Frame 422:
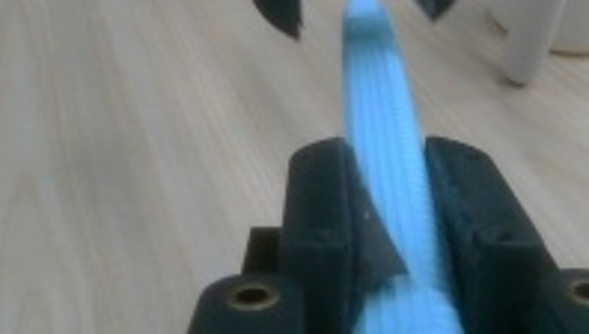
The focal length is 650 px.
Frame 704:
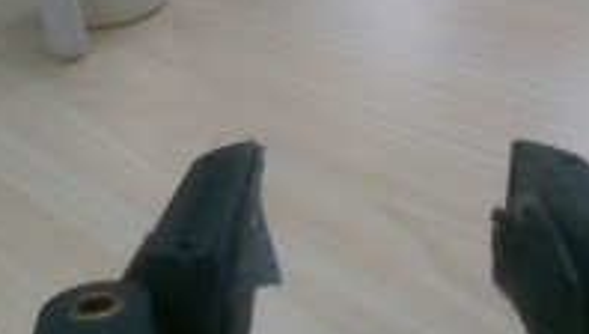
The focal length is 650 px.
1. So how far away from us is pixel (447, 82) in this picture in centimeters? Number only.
29.3
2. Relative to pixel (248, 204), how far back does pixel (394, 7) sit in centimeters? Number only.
27.5
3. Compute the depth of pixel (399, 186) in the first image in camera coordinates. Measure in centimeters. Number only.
9.5
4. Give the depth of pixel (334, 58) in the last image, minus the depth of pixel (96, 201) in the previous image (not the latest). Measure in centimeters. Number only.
10.7
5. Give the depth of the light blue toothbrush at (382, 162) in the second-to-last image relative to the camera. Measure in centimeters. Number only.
10.0
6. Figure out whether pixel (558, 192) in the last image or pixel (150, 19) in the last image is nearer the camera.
pixel (558, 192) in the last image
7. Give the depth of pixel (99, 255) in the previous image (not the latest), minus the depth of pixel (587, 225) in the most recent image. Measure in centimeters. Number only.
11.9
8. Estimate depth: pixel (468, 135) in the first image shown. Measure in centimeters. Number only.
24.8
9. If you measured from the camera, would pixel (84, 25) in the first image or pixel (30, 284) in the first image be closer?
pixel (30, 284) in the first image
